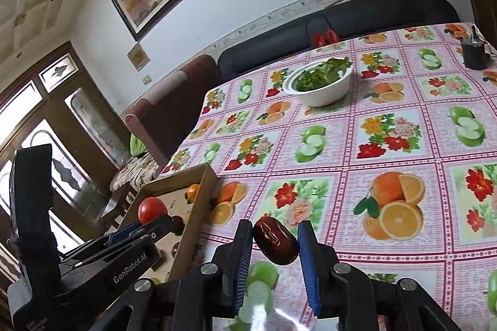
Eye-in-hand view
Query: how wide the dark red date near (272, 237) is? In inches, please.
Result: It measures about 0.8 in.
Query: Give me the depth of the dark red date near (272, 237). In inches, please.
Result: 4.7 in from the camera.
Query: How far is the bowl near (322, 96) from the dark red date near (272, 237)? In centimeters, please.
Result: Close to 32.4 cm.
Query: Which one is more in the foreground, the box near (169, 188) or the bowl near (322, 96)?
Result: The bowl is nearer the lens.
